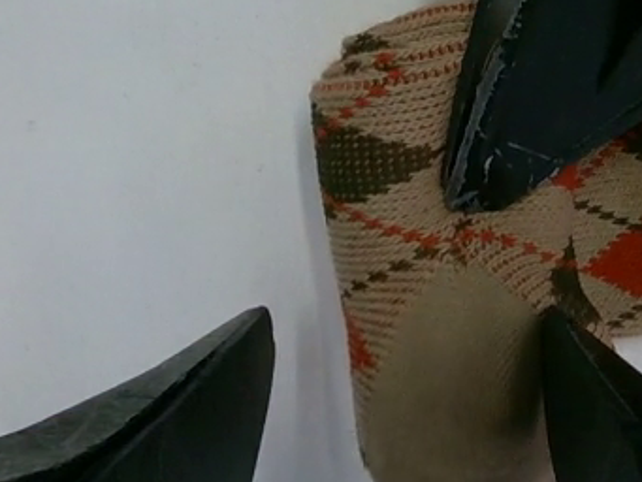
Which of the two, pixel (392,53) or pixel (260,215), is further from the camera?
Answer:
pixel (260,215)
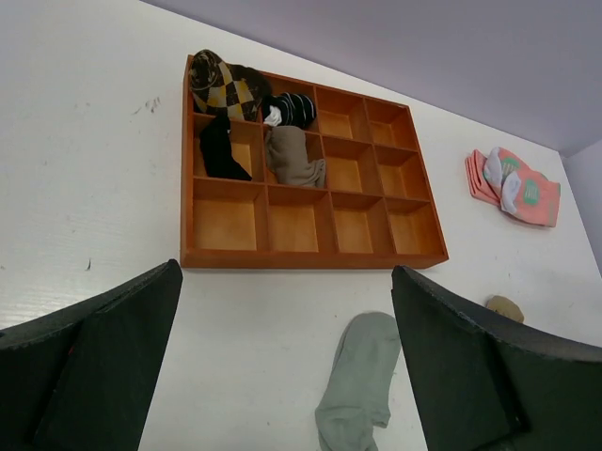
Which of the two, pixel (462,383) or pixel (409,32), is further from the camera?
Answer:
pixel (409,32)
